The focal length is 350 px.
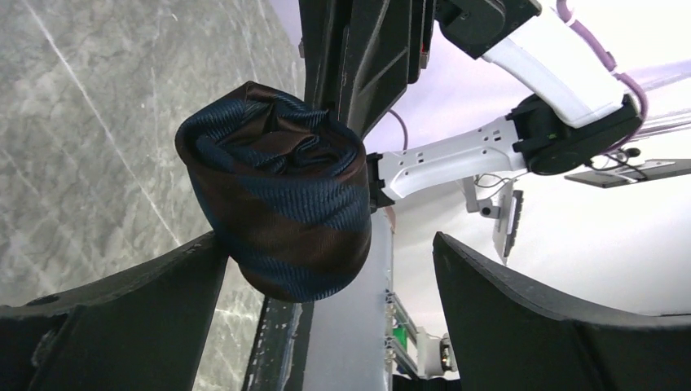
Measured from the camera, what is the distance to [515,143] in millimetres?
430

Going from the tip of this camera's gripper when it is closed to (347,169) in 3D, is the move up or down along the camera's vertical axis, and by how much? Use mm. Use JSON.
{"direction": "up", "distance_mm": 27}

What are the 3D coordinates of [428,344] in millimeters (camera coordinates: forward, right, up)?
(1072, 256, -448)

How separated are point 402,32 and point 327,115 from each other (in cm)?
6.6

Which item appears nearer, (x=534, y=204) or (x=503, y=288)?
(x=503, y=288)

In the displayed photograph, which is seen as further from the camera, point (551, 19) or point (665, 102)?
point (665, 102)

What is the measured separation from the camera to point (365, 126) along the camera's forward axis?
0.599 feet

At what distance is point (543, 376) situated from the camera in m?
0.07

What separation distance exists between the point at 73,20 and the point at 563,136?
1.597ft

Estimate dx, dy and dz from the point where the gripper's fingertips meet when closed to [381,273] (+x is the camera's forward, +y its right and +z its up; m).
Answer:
(0.811, 0.107, -0.189)

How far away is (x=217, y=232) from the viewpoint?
0.417 feet

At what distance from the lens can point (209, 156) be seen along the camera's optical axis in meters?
0.12

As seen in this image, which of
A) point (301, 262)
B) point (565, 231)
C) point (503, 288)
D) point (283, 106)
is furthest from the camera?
point (565, 231)

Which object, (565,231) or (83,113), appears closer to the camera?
(83,113)

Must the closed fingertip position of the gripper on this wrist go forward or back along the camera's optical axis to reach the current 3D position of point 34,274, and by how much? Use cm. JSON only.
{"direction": "forward", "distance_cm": 8.0}

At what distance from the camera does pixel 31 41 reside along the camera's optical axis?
0.25 meters

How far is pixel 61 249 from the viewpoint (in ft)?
0.81

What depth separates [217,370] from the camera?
0.36 meters

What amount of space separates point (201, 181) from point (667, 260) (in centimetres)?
196.1

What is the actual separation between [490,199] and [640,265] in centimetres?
108.6

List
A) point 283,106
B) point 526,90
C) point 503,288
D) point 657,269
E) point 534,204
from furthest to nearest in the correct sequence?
point 657,269 > point 534,204 > point 526,90 > point 283,106 > point 503,288

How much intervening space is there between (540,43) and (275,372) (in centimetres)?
46.0

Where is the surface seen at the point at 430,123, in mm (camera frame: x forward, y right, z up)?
(818, 200, 173)

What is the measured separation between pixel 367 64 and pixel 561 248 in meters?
1.61

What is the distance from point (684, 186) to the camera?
1.18 meters

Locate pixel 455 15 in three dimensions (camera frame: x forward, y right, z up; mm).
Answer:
(259, 82, 135)

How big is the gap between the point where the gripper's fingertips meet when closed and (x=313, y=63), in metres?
0.08
